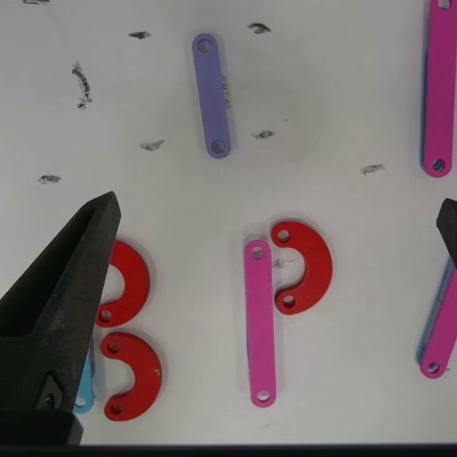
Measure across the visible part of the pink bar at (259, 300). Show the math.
Real span: about 13.1 cm
Edges: (257, 240), (263, 406)
Span in the image = sqrt((263 - 257)^2 + (406 - 240)^2) = 166 px
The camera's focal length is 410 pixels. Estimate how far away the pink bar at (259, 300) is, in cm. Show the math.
Distance = focal length * real span / span in the image = 410 * 13.1 / 166 = 32.4 cm
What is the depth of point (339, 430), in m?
0.33
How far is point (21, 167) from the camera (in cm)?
30.1
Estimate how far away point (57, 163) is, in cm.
30.1
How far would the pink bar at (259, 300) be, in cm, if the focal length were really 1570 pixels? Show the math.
Distance = focal length * real span / span in the image = 1570 * 13.1 / 166 = 123.9 cm
